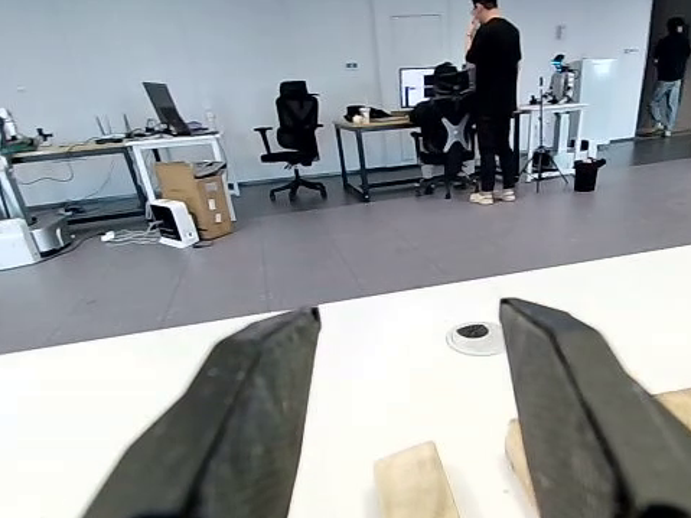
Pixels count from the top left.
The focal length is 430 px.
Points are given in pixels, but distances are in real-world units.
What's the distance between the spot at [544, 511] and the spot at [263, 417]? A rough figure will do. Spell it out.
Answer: two inches
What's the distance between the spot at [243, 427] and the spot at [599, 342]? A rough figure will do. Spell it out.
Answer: two inches
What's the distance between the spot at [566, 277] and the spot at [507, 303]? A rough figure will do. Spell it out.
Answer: seventeen inches
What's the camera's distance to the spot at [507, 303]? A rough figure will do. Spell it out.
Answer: four inches
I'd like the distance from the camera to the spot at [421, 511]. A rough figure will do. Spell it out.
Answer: seven inches
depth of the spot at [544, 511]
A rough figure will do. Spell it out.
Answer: three inches
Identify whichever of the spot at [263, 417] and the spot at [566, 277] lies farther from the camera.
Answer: the spot at [566, 277]
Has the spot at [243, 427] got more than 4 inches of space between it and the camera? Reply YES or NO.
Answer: NO
